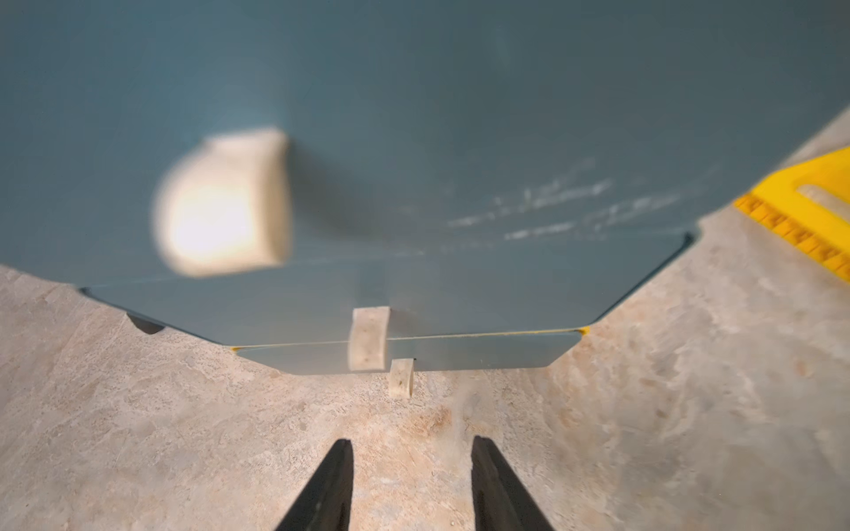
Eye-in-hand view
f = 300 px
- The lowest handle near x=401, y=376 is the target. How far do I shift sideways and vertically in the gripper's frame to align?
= 0.8 cm to the left, then 3.9 cm down
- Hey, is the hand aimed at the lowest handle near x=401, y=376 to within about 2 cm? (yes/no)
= no
